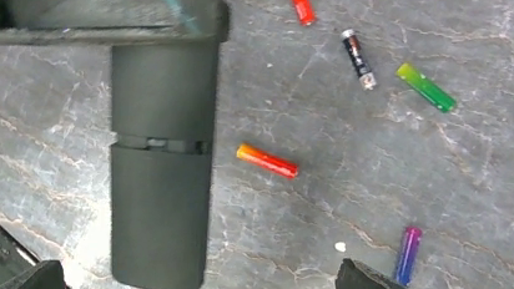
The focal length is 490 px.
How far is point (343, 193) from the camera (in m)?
0.335
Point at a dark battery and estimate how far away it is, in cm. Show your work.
Position in the image: (349, 39)
Opposite edges: (346, 30), (371, 88)
Size in pixels = sqrt((371 - 346)^2 + (88 - 30)^2) = 63 px
Real size ≈ 4.3 cm
Depth = focal length * real size / size in pixels = 490 * 4.3 / 63 = 33.4 cm
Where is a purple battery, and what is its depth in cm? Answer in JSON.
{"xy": [411, 241], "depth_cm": 31.9}
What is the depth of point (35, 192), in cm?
36.9
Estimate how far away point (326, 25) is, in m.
0.338
